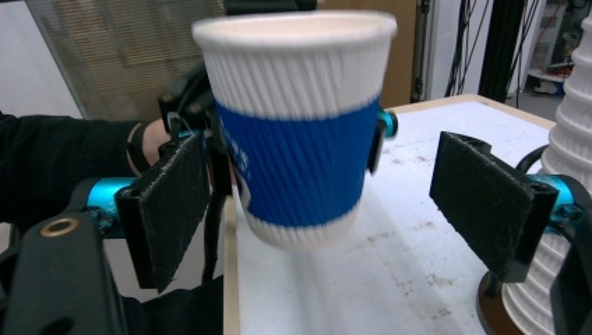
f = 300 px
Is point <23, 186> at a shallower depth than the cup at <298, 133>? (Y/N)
N

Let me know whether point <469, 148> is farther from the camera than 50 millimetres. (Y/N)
Y

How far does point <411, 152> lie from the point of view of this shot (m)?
0.47 metres

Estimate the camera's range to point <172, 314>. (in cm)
35 centimetres

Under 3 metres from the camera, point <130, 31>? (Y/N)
Y

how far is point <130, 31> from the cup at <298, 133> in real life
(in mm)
2311 millimetres

